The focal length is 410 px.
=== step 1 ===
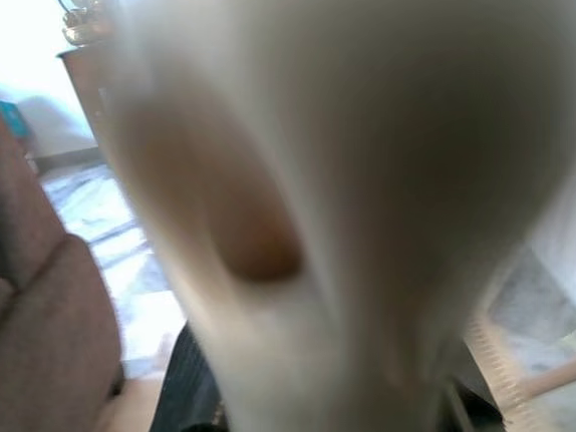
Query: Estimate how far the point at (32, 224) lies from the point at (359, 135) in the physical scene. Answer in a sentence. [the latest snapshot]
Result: It comes to 866 millimeters.
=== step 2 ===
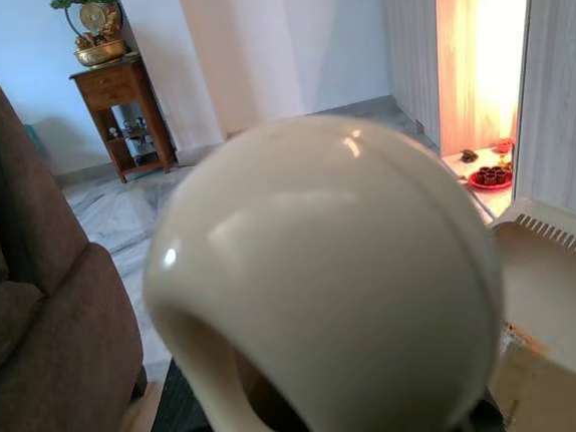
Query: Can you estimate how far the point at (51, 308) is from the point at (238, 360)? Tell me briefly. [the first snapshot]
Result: ~832 millimeters
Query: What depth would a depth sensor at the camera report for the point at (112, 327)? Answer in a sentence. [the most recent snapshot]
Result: It's roughly 881 millimeters from the lens.
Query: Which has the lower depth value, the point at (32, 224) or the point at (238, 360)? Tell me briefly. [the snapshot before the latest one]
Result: The point at (238, 360).
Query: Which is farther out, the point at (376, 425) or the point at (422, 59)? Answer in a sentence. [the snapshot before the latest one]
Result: I'd go with the point at (422, 59).
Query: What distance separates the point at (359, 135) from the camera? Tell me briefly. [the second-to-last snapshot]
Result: Maybe 79 millimeters.
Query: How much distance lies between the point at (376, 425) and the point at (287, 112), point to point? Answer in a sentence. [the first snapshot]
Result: That's roughly 59 millimeters.
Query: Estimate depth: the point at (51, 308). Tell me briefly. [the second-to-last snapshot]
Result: Depth: 759 millimeters.
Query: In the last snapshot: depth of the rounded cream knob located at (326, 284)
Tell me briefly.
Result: 51 millimeters, roughly.
